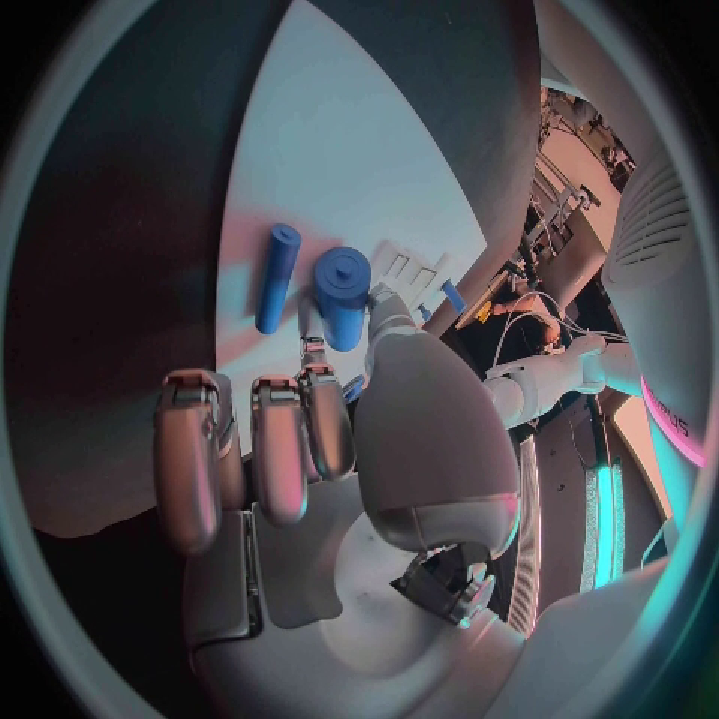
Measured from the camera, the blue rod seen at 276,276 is 8.5 cm away.
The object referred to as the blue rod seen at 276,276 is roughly 4.9 cm long.
